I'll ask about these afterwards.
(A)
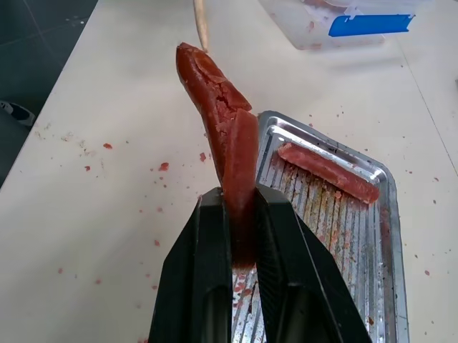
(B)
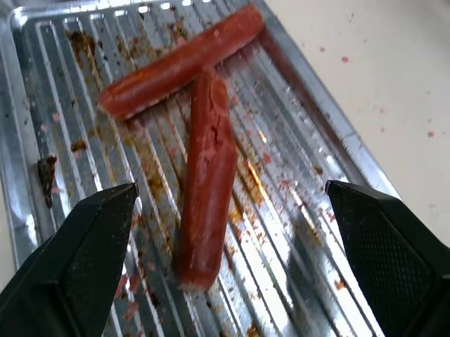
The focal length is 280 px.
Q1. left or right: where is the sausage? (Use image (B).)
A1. left

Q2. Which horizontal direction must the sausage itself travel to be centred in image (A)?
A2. left

